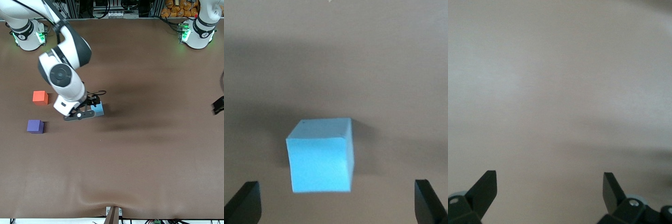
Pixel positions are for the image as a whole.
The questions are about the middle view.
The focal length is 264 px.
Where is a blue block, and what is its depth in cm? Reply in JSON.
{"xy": [320, 155], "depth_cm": 24.3}
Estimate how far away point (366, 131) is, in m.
0.31
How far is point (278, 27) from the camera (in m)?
0.29
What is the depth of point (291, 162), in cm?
24.6
